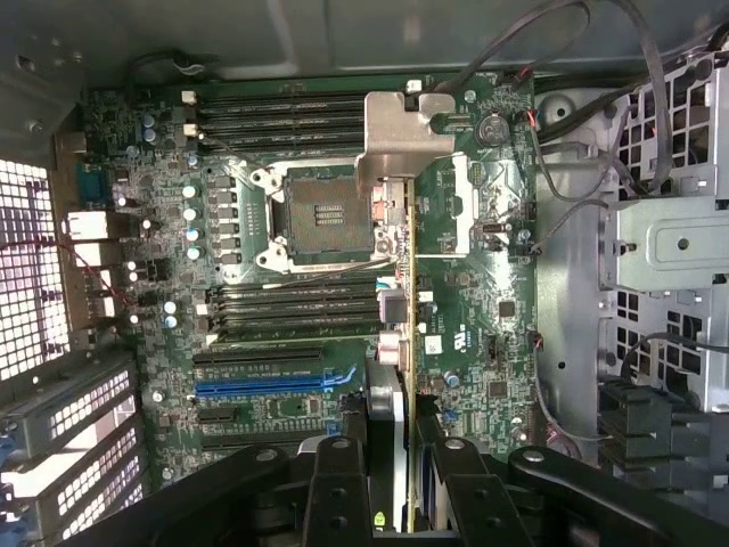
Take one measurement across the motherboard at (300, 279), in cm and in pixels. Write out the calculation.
True size ≈ 30.0 cm
Opposite edges: (90, 289), (533, 268)
Size in pixels = √((533 - 90)² + (289 - 268)²) = 443 px
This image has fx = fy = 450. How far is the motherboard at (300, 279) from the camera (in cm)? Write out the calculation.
Depth = focal length · true size / size in pixels = 450 · 30.0 / 443 = 30.5 cm
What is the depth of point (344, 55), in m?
0.268
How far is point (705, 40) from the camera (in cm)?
26.9
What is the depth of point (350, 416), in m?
0.137
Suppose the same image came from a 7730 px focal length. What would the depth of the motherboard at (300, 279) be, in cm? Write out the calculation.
Depth = focal length · true size / size in pixels = 7730 · 30.0 / 443 = 523.5 cm
